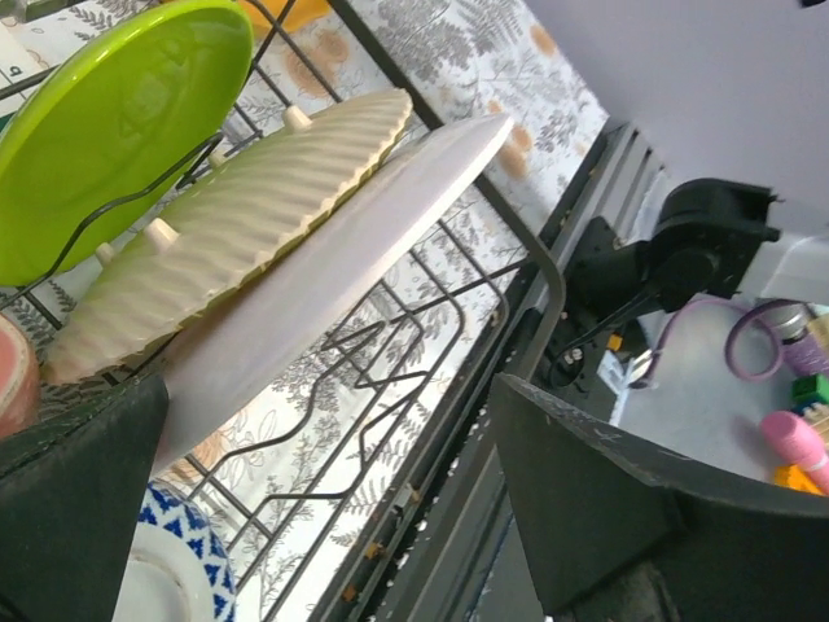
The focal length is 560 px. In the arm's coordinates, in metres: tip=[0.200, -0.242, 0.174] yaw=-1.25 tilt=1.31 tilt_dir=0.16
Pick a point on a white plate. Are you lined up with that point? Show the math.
White plate: at (231, 353)
Spot straight below the gripper: (159, 462)
Offset right in the picture ≈ -0.027 m (as if seen from straight overhead; perspective puts the point's pixel right of the landing spot)
Offset up in the picture ≈ 0.005 m
Picture right, in the arm's axes = (cos(yaw), sin(yaw)) = (cos(-1.25), sin(-1.25)) = (0.315, -0.949)
Picture up, in the arm's axes = (-sin(yaw), cos(yaw)) = (0.949, 0.315)
Move = offset right × picture right + offset up × picture up = -0.027 × (0.315, -0.949) + 0.005 × (0.949, 0.315) = (-0.004, 0.027) m
New position = tip + move = (0.200, -0.242) + (-0.004, 0.027) = (0.196, -0.215) m
Distance to move = √((-0.004)² + 0.027²) = 0.027 m
Lined up (within 0.02 m)? 0.027 ≥ 0.02, so no
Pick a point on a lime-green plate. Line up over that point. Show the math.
Lime-green plate: at (136, 100)
Spot straight below the gripper: (159, 462)
Offset right in the picture ≈ -0.053 m
Offset up in the picture ≈ 0.116 m
Picture right, in the arm's axes = (cos(yaw), sin(yaw)) = (cos(-1.25), sin(-1.25)) = (0.315, -0.949)
Picture up, in the arm's axes = (-sin(yaw), cos(yaw)) = (0.949, 0.315)
Move = offset right × picture right + offset up × picture up = -0.053 × (0.315, -0.949) + 0.116 × (0.949, 0.315) = (0.093, 0.087) m
New position = tip + move = (0.200, -0.242) + (0.093, 0.087) = (0.293, -0.155) m
Distance to move = √(0.093² + 0.087²) = 0.127 m
Lined up already (within 0.02 m)? 0.127 ≥ 0.02, so no
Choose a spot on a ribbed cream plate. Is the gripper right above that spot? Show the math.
Ribbed cream plate: at (270, 193)
Spot straight below the gripper: (159, 462)
Offset right in the picture ≈ -0.018 m (as if seen from straight overhead; perspective puts the point's pixel right of the landing spot)
Offset up in the picture ≈ 0.057 m
Picture right, in the arm's axes = (cos(yaw), sin(yaw)) = (cos(-1.25), sin(-1.25)) = (0.315, -0.949)
Picture up, in the arm's axes = (-sin(yaw), cos(yaw)) = (0.949, 0.315)
Move = offset right × picture right + offset up × picture up = -0.018 × (0.315, -0.949) + 0.057 × (0.949, 0.315) = (0.048, 0.035) m
New position = tip + move = (0.200, -0.242) + (0.048, 0.035) = (0.248, -0.207) m
Distance to move = √(0.048² + 0.035²) = 0.059 m
Lined up (within 0.02 m)? 0.059 ≥ 0.02, so no
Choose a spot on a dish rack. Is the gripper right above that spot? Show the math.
Dish rack: at (364, 342)
Spot straight below the gripper: (159, 462)
Offset right in the picture ≈ 0.119 m
Offset up in the picture ≈ 0.084 m
Picture right, in the arm's axes = (cos(yaw), sin(yaw)) = (cos(-1.25), sin(-1.25)) = (0.315, -0.949)
Picture up, in the arm's axes = (-sin(yaw), cos(yaw)) = (0.949, 0.315)
Move = offset right × picture right + offset up × picture up = 0.119 × (0.315, -0.949) + 0.084 × (0.949, 0.315) = (0.117, -0.086) m
New position = tip + move = (0.200, -0.242) + (0.117, -0.086) = (0.317, -0.328) m
Distance to move = √(0.117² + (-0.086)²) = 0.145 m
Lined up (within 0.02 m)? 0.145 ≥ 0.02, so no
